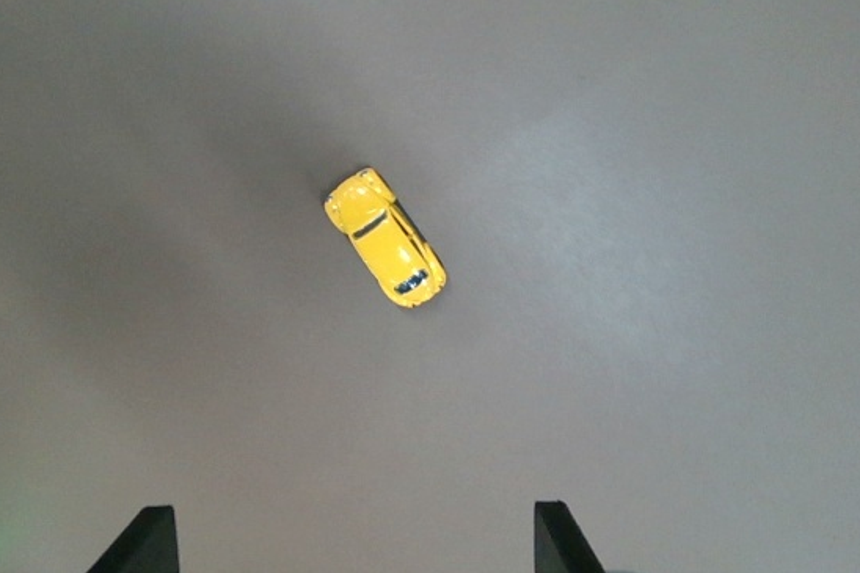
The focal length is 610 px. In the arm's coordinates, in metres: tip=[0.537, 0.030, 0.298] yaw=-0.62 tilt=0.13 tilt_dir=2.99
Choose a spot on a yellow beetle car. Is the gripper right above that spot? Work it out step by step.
Yellow beetle car: at (364, 209)
Where the gripper would land: (425, 300)
Offset right in the image ~ -0.039 m
Offset up in the image ~ 0.070 m
Image right, in the arm's axes = (cos(yaw), sin(yaw)) = (cos(-0.62), sin(-0.62)) = (0.814, -0.581)
Image up, in the arm's axes = (-sin(yaw), cos(yaw)) = (0.581, 0.814)
Move = offset right * image right + offset up * image up = -0.039 * (0.814, -0.581) + 0.070 * (0.581, 0.814) = (0.009, 0.080) m
New position = tip + move = (0.537, 0.030) + (0.009, 0.080) = (0.546, 0.110) m
Distance to move = sqrt(0.009**2 + 0.080**2) = 0.081 m
Lined up (within 0.02 m)? 0.081 >= 0.02, so no
